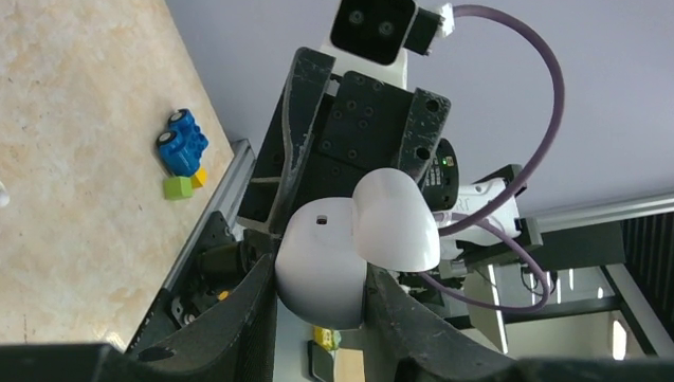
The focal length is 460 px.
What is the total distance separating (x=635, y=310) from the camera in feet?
14.441

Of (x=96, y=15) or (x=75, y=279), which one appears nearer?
(x=75, y=279)

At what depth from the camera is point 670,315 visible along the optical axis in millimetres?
4078

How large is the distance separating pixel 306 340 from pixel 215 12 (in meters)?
0.638

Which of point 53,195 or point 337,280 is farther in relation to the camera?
point 53,195

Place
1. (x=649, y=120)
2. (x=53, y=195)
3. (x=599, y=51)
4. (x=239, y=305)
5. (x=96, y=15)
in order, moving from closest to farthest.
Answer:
(x=239, y=305) < (x=53, y=195) < (x=96, y=15) < (x=599, y=51) < (x=649, y=120)

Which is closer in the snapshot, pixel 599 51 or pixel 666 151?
pixel 599 51

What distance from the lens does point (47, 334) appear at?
1.179 feet

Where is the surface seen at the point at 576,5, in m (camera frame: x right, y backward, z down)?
(0.341, -0.672, -0.264)

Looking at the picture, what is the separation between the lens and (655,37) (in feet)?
2.249

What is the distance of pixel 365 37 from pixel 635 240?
5118mm

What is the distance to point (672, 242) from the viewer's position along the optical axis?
3902 millimetres

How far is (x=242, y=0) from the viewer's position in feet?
2.309

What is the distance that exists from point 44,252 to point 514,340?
492.6 cm

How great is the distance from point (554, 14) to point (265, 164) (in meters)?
0.614

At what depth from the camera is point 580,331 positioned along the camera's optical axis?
178.61 inches

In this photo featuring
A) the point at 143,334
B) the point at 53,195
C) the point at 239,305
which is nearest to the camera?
the point at 239,305

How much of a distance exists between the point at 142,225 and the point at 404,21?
38.4 cm

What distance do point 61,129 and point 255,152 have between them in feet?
1.516

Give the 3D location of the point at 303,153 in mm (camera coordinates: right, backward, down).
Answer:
(-16, -207, -17)

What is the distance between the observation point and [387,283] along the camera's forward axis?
0.400ft

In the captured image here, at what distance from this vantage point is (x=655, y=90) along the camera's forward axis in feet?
2.398

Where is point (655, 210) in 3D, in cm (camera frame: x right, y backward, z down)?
(57.5, -84.0, 3.5)
